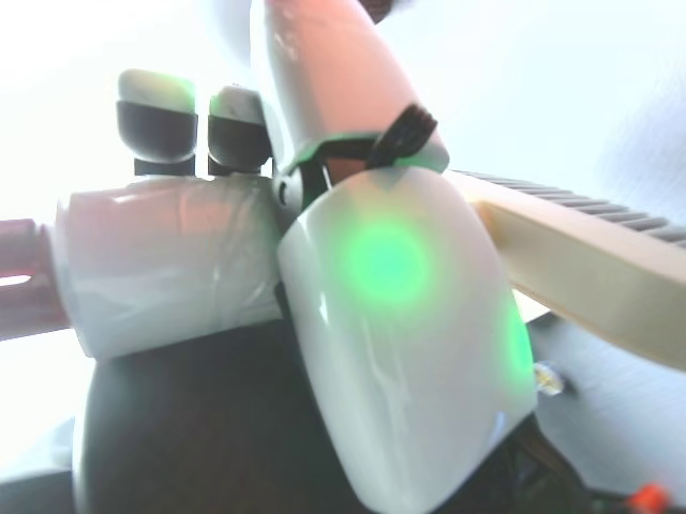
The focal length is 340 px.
Quick one: how much further out is point (426, 64) than point (533, 74)?
Answer: 3 in
Quick one: how much further out is point (661, 408) than point (532, 19)?
Answer: 4 in
How far is it from point (549, 130) over to point (661, 408)?
Answer: 10 in
Say the depth of point (444, 15).
Answer: 9 in
